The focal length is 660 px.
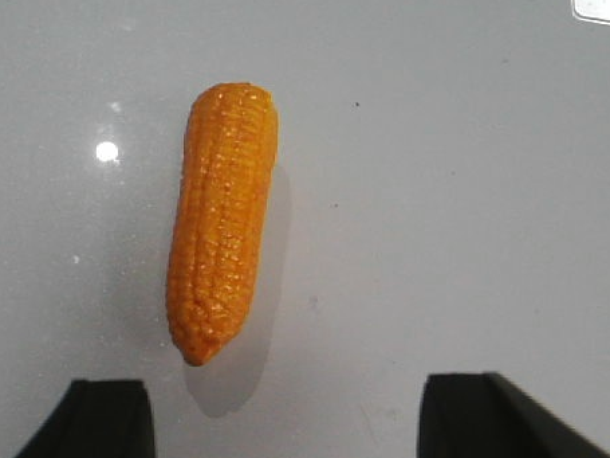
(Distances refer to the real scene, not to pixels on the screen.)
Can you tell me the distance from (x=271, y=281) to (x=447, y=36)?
0.187 metres

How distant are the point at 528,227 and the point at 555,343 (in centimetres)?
6.1

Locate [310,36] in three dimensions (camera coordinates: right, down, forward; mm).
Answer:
(3, -110, 386)

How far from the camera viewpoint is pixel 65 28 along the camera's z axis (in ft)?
1.209

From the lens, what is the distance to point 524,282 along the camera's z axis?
0.333 m

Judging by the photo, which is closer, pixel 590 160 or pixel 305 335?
pixel 305 335

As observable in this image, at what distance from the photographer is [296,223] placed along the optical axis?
0.333 meters

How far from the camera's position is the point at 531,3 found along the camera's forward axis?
0.415m

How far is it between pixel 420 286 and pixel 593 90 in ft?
0.541

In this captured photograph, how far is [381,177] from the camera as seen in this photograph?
350 mm

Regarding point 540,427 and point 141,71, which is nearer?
point 540,427

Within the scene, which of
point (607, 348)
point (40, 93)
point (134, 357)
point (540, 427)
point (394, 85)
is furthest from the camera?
point (394, 85)

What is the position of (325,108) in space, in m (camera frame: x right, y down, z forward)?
(0.011, -0.066, 0.365)

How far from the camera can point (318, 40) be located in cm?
38.5

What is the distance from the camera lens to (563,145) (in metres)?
0.372

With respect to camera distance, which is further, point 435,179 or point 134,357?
point 435,179

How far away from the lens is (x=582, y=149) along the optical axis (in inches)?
14.65

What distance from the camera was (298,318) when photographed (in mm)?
311

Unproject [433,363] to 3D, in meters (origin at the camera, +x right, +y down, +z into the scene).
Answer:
(0.060, 0.062, 0.310)

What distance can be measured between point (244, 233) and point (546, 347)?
0.154m

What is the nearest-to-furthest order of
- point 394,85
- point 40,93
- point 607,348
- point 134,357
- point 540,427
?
point 540,427 < point 134,357 < point 607,348 < point 40,93 < point 394,85

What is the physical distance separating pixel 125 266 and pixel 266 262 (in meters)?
0.068

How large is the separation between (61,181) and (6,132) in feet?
0.137
